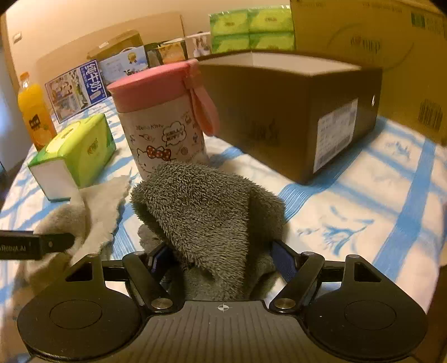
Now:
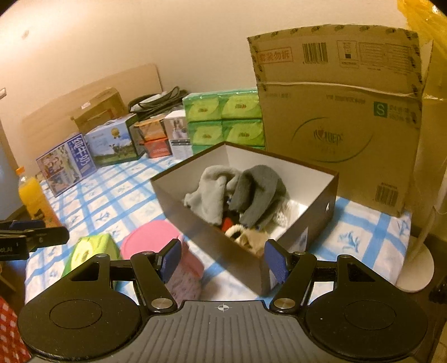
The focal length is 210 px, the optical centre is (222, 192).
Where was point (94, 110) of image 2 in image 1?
[112, 49]
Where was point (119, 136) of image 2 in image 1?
[135, 61]
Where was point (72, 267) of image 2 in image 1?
[48, 147]
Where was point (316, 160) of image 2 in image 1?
hidden
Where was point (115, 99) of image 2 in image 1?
[135, 39]
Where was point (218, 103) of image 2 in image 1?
[247, 17]
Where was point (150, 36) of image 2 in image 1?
out of view
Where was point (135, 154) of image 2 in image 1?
hidden
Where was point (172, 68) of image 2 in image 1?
[197, 15]
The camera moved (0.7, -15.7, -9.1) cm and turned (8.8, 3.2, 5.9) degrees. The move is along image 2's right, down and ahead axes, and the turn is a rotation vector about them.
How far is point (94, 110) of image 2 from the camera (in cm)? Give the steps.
Match in image 1: (112, 49)
Lens distortion: too large to triangulate
Estimated depth ≈ 130.9 cm
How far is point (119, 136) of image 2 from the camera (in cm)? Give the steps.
Match in image 1: (135, 61)
Lens distortion: too large to triangulate
Estimated depth ≈ 89.0 cm
